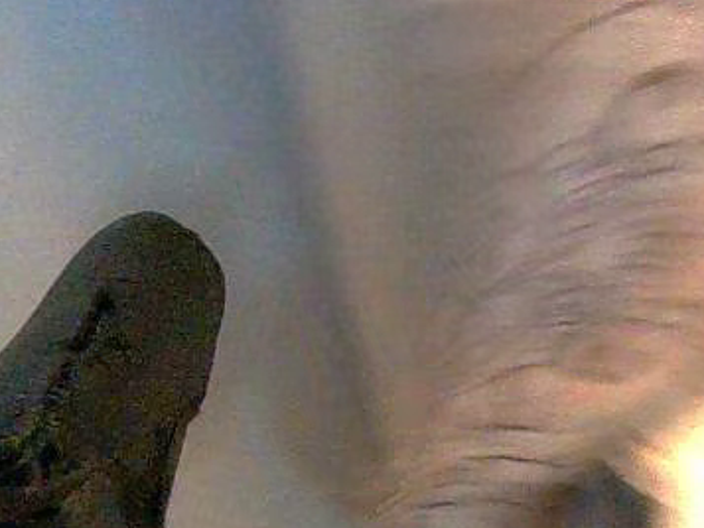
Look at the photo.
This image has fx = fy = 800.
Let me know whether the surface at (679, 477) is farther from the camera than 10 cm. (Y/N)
Y
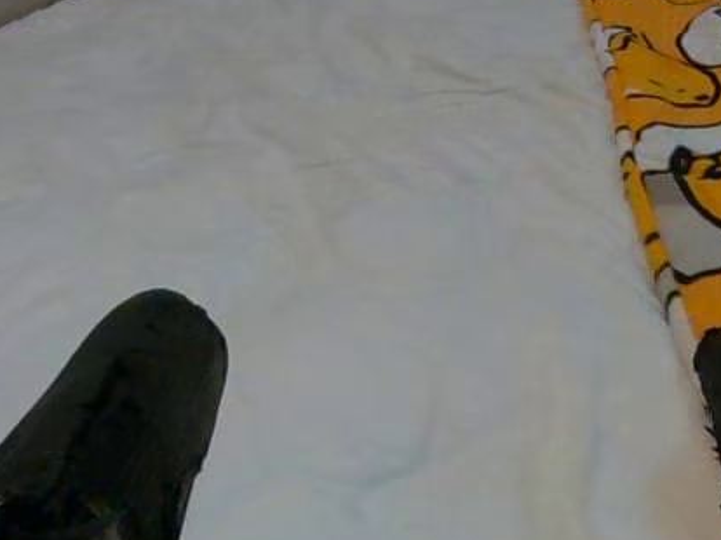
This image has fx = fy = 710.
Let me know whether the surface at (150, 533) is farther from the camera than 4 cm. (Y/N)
Y
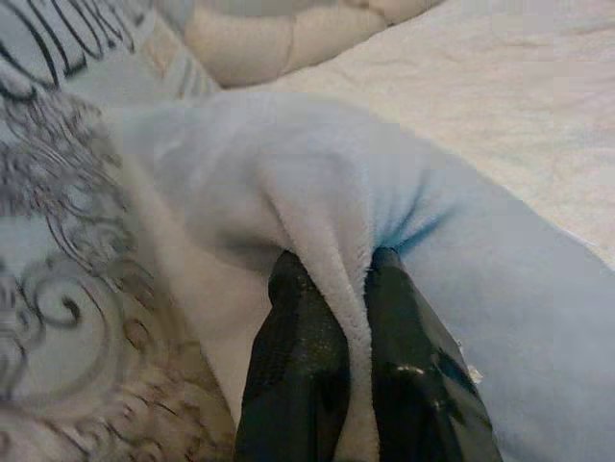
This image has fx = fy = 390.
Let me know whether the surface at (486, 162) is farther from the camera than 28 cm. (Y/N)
Y
